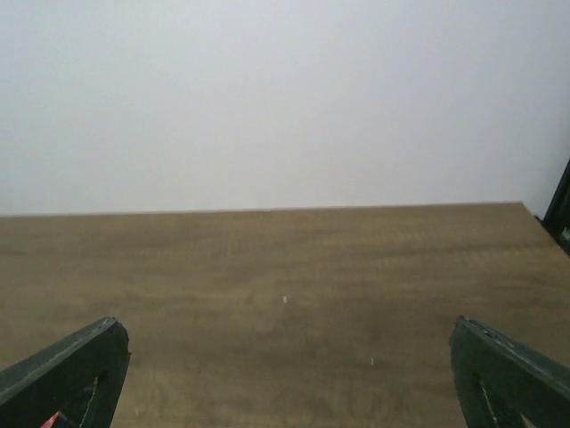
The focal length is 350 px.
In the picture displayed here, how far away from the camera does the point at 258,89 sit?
15.92 inches

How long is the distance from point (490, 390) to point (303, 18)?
371 mm

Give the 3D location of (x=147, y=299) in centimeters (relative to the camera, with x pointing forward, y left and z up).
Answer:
(37.6, 14.8, -9.2)

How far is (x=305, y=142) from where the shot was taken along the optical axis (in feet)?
1.436

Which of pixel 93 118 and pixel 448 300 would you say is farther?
pixel 93 118

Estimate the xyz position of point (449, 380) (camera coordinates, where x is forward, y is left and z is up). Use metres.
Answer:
(0.273, -0.132, -0.132)

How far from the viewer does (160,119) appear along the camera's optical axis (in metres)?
0.435

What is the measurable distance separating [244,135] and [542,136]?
0.358 m

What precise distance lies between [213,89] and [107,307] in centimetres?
27.2

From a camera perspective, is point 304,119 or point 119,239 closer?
point 304,119

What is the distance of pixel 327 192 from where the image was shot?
1.563ft

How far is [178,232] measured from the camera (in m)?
0.473

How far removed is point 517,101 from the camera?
38.7 centimetres

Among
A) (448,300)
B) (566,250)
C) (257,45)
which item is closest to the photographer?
(448,300)

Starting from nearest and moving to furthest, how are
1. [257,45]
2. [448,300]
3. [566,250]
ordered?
[448,300] → [257,45] → [566,250]

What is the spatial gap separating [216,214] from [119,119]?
0.579 ft

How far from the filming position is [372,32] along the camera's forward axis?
1.181ft

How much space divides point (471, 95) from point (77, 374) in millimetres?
439

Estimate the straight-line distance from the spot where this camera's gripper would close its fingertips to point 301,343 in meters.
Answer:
0.234

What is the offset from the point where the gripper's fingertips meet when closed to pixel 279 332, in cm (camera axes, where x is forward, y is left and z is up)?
(23.1, 0.5, -7.6)

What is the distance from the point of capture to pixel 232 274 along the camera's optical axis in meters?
0.395

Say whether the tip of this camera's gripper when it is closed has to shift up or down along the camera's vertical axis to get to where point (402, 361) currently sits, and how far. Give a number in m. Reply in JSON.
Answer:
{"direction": "down", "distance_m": 0.090}

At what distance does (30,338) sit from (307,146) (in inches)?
14.44

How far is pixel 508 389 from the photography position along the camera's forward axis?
7.1cm

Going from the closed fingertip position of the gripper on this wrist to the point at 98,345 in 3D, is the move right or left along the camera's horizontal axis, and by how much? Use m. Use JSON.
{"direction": "left", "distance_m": 0.045}

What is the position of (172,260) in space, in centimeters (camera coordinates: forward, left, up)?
(42.4, 13.6, -5.7)

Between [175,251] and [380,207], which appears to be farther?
[380,207]
